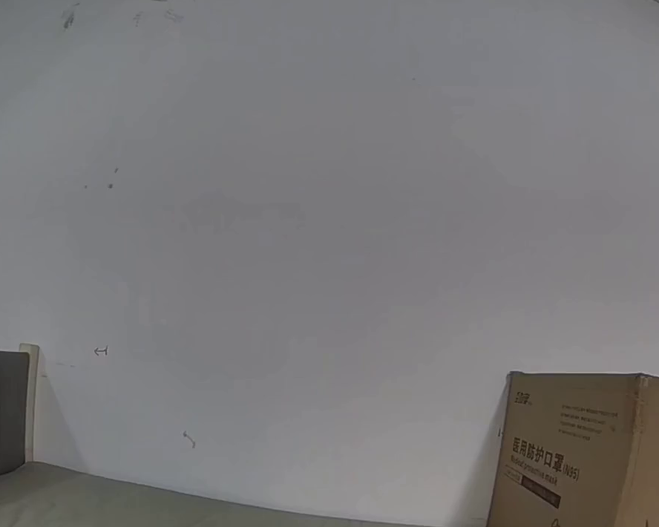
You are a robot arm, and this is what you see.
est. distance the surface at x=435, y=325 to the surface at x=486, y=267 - 0.8ft
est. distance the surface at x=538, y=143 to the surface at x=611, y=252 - 1.5ft
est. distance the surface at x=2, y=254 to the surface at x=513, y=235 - 5.8ft
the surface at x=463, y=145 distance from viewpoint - 4.4ft
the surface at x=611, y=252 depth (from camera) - 4.1ft
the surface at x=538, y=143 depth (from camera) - 4.4ft
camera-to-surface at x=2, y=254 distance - 4.2ft
